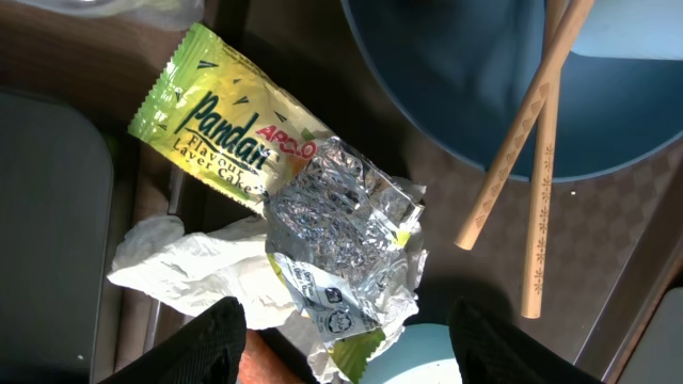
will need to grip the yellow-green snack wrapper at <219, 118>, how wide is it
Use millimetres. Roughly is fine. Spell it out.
Seventy millimetres
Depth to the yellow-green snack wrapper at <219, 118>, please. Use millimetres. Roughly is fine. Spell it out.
One hundred forty-six millimetres
